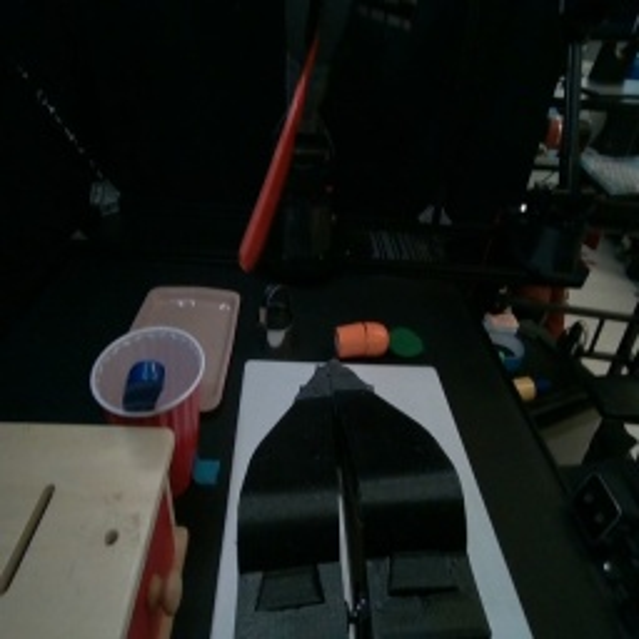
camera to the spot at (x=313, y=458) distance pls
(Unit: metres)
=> It's about 0.087 metres away.
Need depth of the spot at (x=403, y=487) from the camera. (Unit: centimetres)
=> It's roughly 7.6 centimetres from the lens.
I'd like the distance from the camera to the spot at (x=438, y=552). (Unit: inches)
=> The spot at (x=438, y=552) sits about 2.8 inches away.
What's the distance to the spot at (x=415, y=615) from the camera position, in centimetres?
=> Roughly 6.5 centimetres.
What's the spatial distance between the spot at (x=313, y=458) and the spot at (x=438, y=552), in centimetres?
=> I'd say 3.0 centimetres.
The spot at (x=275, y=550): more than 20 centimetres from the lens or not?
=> No.
